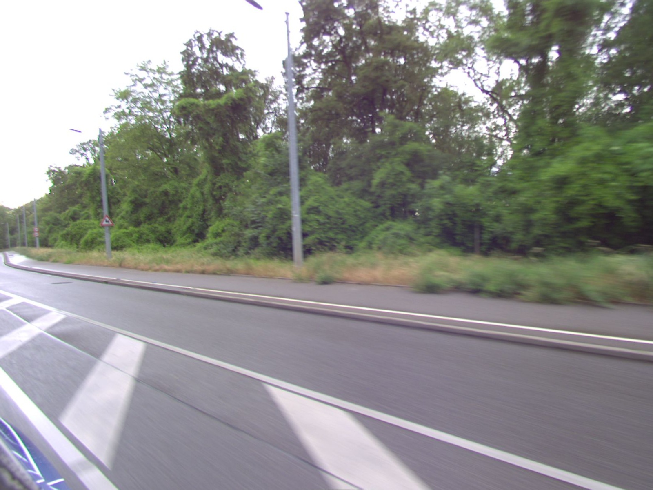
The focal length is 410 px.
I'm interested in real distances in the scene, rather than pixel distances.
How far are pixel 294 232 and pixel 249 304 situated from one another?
720 centimetres

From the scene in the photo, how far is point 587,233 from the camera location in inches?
436

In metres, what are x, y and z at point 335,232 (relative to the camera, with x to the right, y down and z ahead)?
(0.41, -0.54, 17.36)

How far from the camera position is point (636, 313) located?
6.62 metres

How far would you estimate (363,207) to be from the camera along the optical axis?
17889 millimetres

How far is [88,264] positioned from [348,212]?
21408 mm

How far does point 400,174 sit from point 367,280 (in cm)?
716

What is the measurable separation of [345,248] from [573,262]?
961cm

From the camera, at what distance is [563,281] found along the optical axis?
7.69 metres

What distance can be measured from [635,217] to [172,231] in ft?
111

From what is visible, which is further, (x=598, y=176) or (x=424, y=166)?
(x=424, y=166)

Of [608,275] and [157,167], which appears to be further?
[157,167]

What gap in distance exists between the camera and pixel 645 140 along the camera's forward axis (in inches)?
409

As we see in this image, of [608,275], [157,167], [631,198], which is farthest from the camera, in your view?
[157,167]

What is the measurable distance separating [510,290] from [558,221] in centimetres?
421

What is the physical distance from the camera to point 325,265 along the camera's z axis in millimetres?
13343

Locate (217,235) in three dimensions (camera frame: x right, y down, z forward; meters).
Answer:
(-7.42, -0.62, 28.30)

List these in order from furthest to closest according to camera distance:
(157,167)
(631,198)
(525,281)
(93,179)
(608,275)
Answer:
(93,179), (157,167), (631,198), (525,281), (608,275)

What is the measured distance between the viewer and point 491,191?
14.9 metres

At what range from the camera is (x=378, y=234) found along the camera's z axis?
1704cm

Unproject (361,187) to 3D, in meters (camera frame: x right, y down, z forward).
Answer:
(1.72, -2.73, 19.84)

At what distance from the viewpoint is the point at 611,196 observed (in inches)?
402

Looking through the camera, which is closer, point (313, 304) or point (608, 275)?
point (608, 275)
